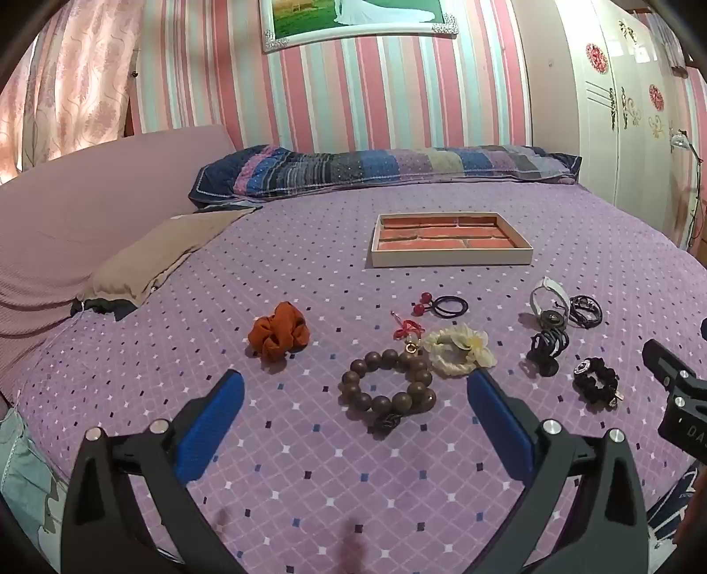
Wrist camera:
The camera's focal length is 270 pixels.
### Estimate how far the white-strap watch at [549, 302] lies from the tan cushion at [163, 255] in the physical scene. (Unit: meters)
Best guess: 0.983m.

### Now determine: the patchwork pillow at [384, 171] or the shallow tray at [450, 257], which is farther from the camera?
The patchwork pillow is more distant.

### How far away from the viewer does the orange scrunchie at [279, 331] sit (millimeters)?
300mm from the camera.

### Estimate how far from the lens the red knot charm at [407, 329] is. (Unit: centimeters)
I'd say 35.1cm.

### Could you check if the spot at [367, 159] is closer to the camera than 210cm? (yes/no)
Yes

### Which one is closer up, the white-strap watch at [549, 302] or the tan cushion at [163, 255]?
Pretty sure it's the white-strap watch.

